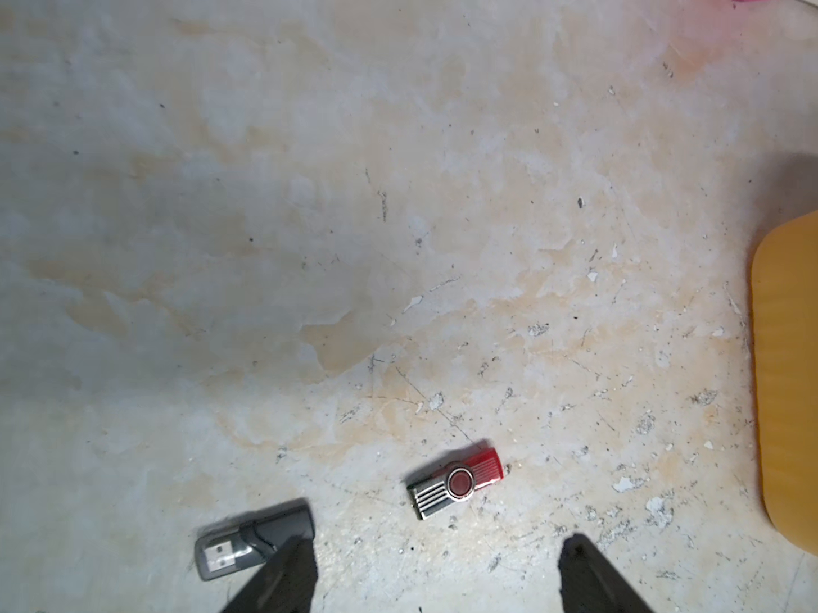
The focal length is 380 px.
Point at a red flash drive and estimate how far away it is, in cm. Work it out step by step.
Pixel: (451, 485)
Opposite edges: (414, 501), (499, 462)
Size in the image = √((499 - 414)² + (501 - 462)²) = 94 px
Physical size ≈ 5.2 cm
Depth = focal length · physical size / size in the image = 380 · 5.2 / 94 = 21.0 cm
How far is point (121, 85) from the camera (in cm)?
18.8
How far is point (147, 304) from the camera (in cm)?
18.6
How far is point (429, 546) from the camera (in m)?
0.215
